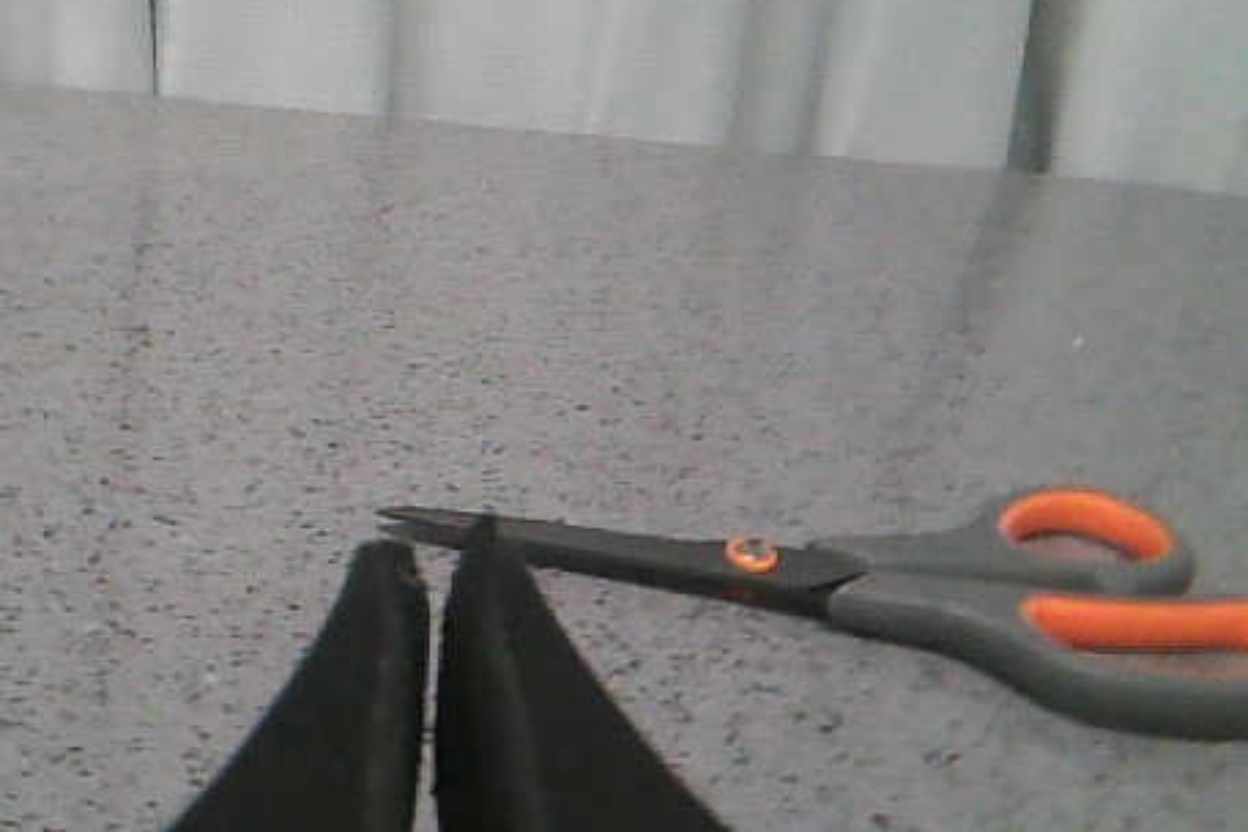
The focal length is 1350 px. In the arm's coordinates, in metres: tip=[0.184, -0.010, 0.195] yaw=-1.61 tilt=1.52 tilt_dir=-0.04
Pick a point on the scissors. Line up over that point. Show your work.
Scissors: at (994, 595)
Spot straight below the gripper: below the picture
Error right in the picture ≈ 0.132 m
Error up in the picture ≈ 0.138 m
Picture right, in the arm's axes = (cos(yaw), sin(yaw)) = (cos(-1.61), sin(-1.61)) = (-0.039, -0.999)
Picture up, in the arm's axes = (-sin(yaw), cos(yaw)) = (0.999, -0.039)
Move = error right * picture right + error up * picture up = 0.132 * (-0.039, -0.999) + 0.138 * (0.999, -0.039) = (0.133, -0.137) m
Goal = tip + move = (0.184, -0.010) + (0.133, -0.137) = (0.317, -0.147) m
Length of the move = sqrt(0.133^2 + (-0.137)^2) = 0.191 m
Already lined up (within 0.02 m)? 0.191 >= 0.02, so no
